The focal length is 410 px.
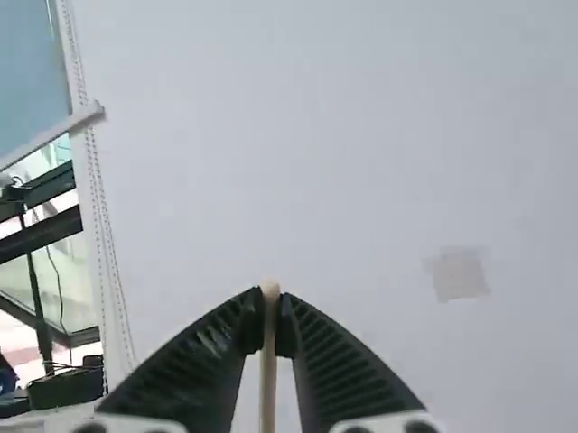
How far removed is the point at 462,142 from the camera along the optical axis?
1.606 feet

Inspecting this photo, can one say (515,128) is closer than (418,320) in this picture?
Yes

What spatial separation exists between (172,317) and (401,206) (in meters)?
0.404

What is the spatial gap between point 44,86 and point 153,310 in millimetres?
506

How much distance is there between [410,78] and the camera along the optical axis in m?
0.515

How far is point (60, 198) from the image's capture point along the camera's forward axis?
1.160 m

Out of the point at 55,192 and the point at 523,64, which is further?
the point at 55,192

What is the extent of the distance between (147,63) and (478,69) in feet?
1.681

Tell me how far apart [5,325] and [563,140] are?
1538mm

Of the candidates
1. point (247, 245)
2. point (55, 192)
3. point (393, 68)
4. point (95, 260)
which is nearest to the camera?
point (393, 68)

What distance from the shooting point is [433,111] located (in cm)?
50.3

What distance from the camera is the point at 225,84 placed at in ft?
2.059

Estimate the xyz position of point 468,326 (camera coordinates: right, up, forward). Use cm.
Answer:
(20.2, -13.0, 48.6)

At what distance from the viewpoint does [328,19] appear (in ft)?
1.855

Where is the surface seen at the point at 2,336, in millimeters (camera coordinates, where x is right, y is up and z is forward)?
(-937, -379, 1285)

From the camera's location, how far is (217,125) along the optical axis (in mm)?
632

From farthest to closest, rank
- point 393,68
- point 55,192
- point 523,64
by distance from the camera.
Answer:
point 55,192
point 393,68
point 523,64

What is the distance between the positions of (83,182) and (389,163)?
0.541 m

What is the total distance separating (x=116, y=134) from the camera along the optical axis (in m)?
0.709

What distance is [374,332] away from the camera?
0.530m

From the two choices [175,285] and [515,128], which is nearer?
[515,128]

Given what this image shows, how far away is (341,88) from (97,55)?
1.530ft

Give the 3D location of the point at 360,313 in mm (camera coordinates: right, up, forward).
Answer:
(82, -128, 538)
